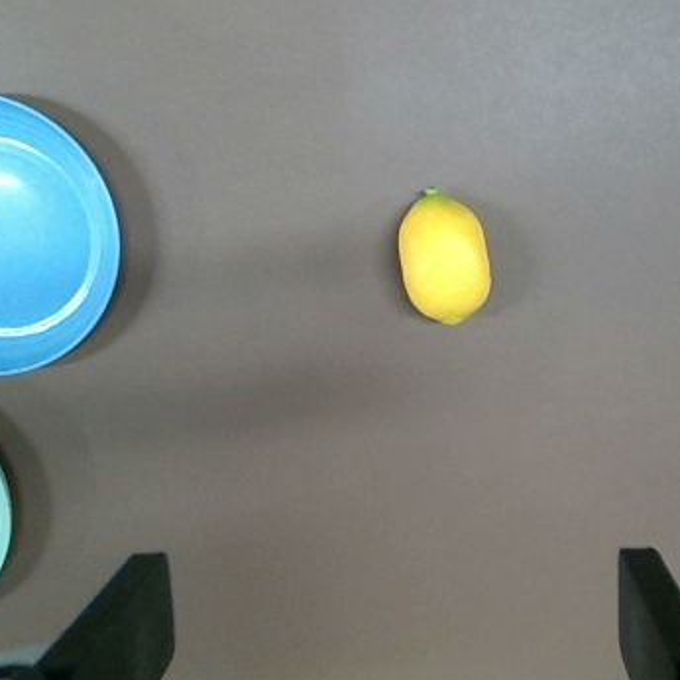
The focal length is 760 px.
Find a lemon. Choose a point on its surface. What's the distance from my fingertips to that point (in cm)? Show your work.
Where the fingertips would meet: at (397, 561), depth: about 16.4 cm
Lemon: at (445, 260), depth: about 49.4 cm
Forward = object depth - fingertip depth = 49.4 - 16.4 = 33.0 cm
Right of the fingertips: about 0.9 cm
Down from the fingertips: about -7.5 cm
Distance = sqrt(forward^2 + right^2 + down^2) = sqrt(33.0^2 + 0.9^2 + (-7.5)^2) = 33.9 cm
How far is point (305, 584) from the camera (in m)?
0.602
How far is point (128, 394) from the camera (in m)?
0.574
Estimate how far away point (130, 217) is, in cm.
55.0
